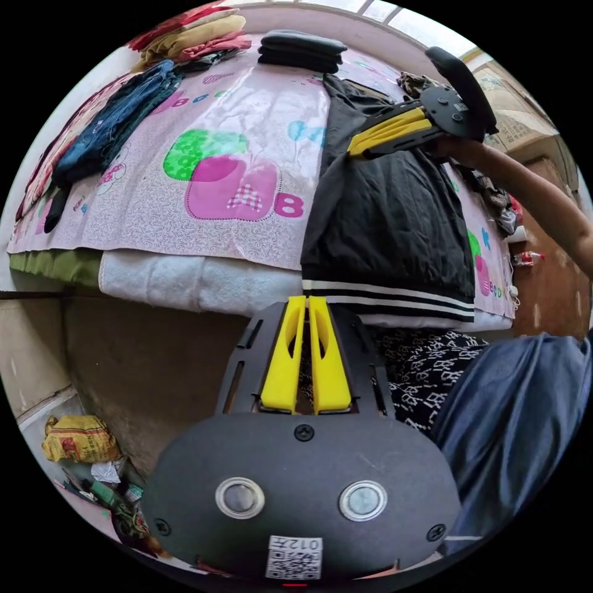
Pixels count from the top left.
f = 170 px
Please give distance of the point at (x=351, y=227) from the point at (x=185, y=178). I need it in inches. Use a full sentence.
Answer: The distance separating the point at (x=351, y=227) and the point at (x=185, y=178) is roughly 11 inches.
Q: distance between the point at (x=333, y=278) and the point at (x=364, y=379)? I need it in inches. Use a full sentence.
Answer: The straight-line distance between the point at (x=333, y=278) and the point at (x=364, y=379) is 8 inches.
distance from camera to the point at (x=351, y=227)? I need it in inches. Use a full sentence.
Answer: From the lens, the point at (x=351, y=227) is about 10 inches away.
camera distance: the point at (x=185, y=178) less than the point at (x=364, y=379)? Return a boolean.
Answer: false
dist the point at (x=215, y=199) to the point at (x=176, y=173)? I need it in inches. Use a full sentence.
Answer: The point at (x=176, y=173) lies at a distance from the point at (x=215, y=199) of about 4 inches.
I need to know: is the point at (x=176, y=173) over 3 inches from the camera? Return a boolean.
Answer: true
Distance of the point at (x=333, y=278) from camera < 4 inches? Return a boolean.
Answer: false
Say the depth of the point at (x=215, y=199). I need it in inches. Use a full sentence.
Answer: The point at (x=215, y=199) has a depth from the camera of 8 inches.
